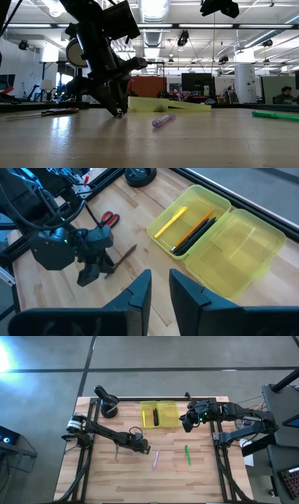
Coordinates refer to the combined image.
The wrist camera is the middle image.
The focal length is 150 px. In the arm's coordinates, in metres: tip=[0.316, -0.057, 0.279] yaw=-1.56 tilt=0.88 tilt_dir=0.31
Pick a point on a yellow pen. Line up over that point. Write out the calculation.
Yellow pen: at (171, 221)
Where the gripper would land: (195, 312)
Gap right in the picture ≈ -0.035 m
Gap up in the picture ≈ 0.255 m
Picture right, in the arm's axes = (cos(yaw), sin(yaw)) = (cos(-1.56), sin(-1.56)) = (0.011, -1.000)
Picture up, in the arm's axes = (-sin(yaw), cos(yaw)) = (1.000, 0.011)
Move = gap right × picture right + gap up × picture up = -0.035 × (0.011, -1.000) + 0.255 × (1.000, 0.011) = (0.255, 0.038) m
New position = tip + move = (0.316, -0.057) + (0.255, 0.038) = (0.571, -0.019) m
Distance to move = √(0.255² + 0.038²) = 0.258 m
Lined up to begin with (within 0.02 m)? 0.258 ≥ 0.02, so no
